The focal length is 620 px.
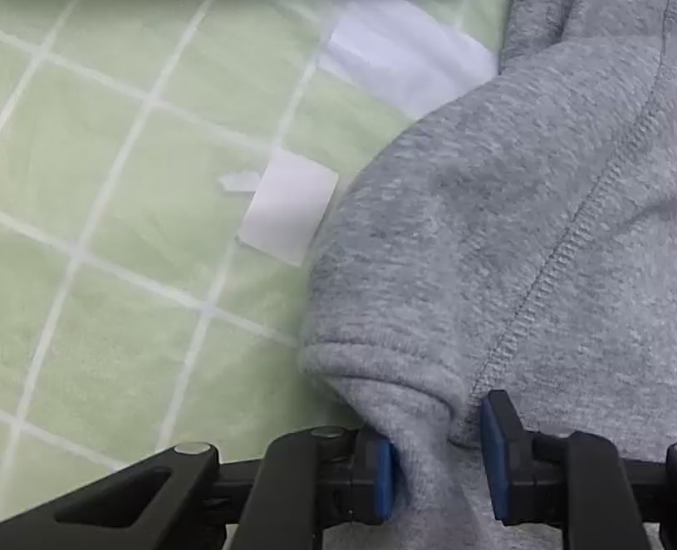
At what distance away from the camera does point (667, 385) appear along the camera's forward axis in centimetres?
15.9

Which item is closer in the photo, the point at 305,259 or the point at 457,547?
the point at 457,547

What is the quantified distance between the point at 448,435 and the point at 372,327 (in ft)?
0.103

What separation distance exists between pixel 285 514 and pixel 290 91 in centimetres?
12.7

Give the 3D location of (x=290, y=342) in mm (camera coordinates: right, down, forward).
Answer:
(-13, 18, 162)

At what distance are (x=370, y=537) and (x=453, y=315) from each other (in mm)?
56

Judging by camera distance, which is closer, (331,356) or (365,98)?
(331,356)

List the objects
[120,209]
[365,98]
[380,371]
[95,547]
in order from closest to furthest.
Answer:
1. [95,547]
2. [380,371]
3. [120,209]
4. [365,98]

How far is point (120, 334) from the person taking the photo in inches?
5.91

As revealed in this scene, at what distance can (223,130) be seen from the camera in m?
0.166

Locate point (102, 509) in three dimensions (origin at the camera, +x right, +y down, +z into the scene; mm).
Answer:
(-36, 35, 83)

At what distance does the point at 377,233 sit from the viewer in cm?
13.6

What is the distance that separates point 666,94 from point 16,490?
0.719 ft

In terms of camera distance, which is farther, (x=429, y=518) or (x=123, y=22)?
(x=123, y=22)

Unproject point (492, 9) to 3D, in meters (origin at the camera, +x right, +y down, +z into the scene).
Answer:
(0.052, -0.094, 0.199)

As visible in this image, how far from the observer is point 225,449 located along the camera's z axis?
6.00 inches

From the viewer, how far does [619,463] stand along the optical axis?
0.084 metres

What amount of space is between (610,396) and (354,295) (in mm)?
77

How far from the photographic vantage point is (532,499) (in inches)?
3.61

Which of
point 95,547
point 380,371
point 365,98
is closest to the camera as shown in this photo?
point 95,547

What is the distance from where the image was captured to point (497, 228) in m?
0.145

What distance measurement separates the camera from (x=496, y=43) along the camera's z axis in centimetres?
19.6
